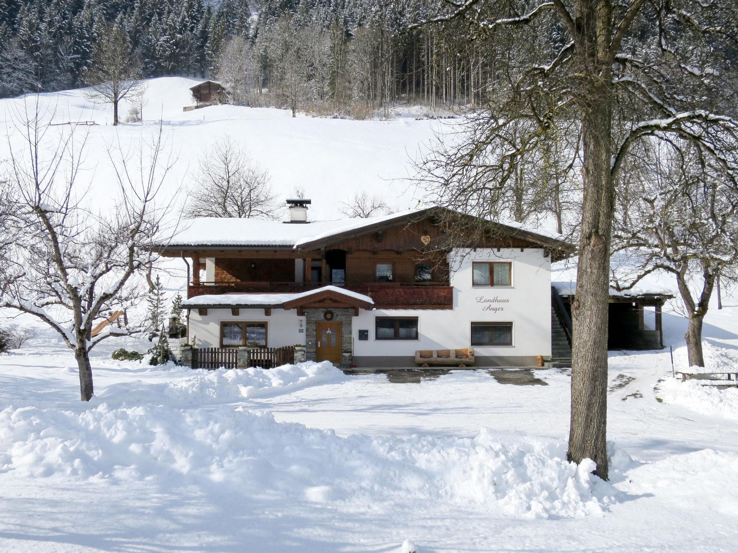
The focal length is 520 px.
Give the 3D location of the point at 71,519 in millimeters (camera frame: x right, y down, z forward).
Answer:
(-3086, 2522, 5391)

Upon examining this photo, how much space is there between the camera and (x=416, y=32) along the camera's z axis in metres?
9.87

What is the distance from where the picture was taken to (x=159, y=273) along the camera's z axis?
144 feet

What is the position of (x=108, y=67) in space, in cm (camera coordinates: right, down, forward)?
(-2885, -2318, 5766)

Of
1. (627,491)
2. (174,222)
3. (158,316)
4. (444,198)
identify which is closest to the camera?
(627,491)

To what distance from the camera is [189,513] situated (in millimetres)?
5742

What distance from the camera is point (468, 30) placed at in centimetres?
850

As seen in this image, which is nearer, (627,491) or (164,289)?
(627,491)

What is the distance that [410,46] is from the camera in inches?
504

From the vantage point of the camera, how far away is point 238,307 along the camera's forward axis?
23.2 meters

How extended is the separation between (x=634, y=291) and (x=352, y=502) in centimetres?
2602

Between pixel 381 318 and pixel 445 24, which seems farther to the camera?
pixel 381 318

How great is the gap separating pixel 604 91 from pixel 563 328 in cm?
2150

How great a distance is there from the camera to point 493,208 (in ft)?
28.7

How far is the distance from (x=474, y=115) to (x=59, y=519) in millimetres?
8195

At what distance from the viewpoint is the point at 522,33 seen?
918 centimetres

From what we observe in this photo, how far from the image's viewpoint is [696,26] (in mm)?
7867

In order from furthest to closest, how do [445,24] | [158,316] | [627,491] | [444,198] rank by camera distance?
1. [158,316]
2. [444,198]
3. [445,24]
4. [627,491]

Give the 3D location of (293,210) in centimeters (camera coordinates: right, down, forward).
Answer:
(-426, -369, 2920)

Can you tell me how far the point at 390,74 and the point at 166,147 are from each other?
1312 inches

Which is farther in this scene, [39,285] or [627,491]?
[39,285]

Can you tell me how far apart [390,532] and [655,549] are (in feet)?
9.50

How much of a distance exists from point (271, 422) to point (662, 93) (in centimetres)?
801
